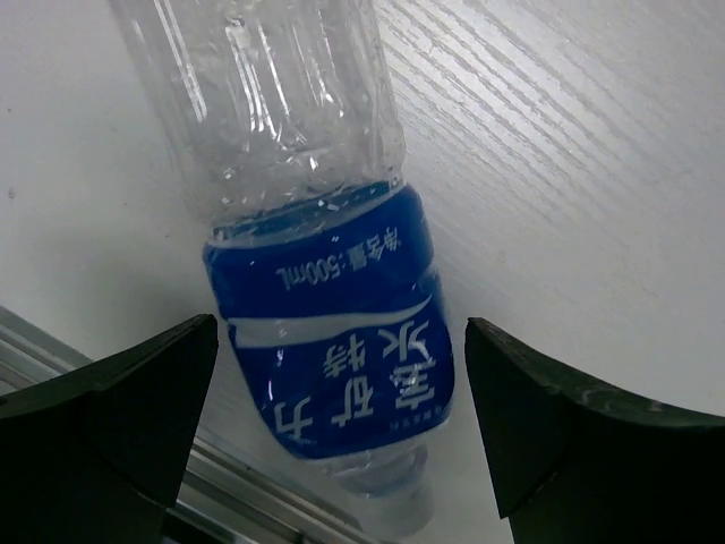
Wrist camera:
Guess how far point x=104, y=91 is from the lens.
It's roughly 15.5 centimetres from the lens.
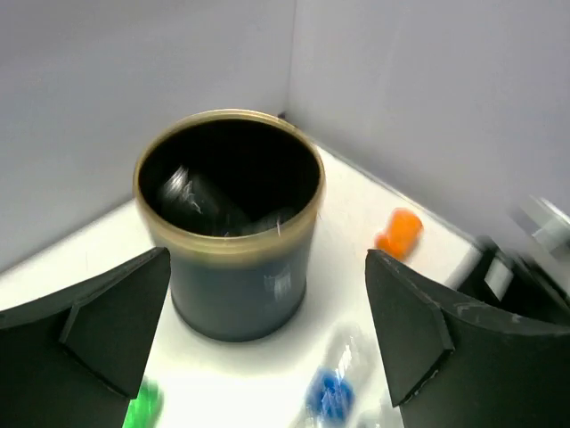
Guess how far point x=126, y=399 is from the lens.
It's roughly 11.1 centimetres from the lens.
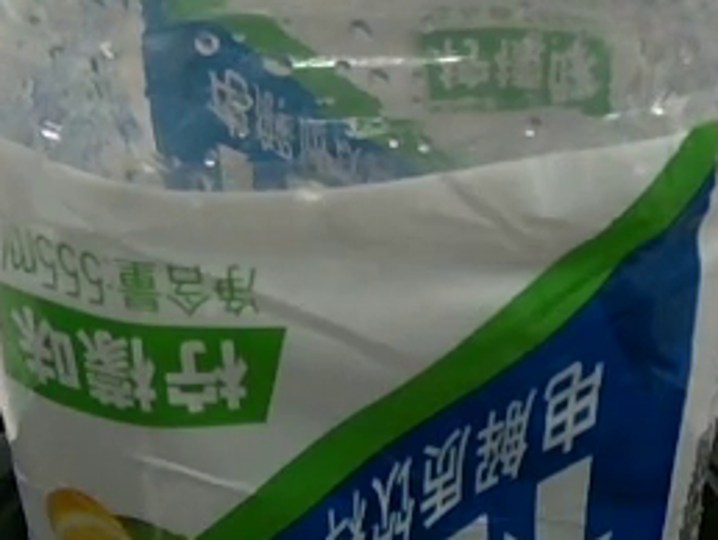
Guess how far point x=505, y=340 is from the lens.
It's roughly 8.0 centimetres from the lens.
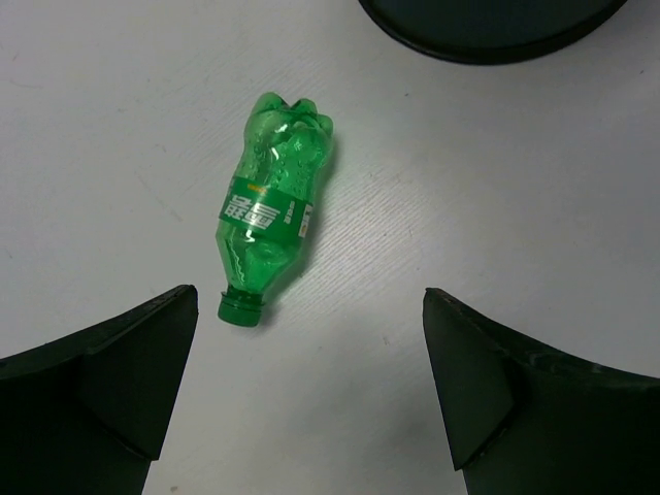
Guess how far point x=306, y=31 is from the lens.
It's roughly 33.4 centimetres from the lens.
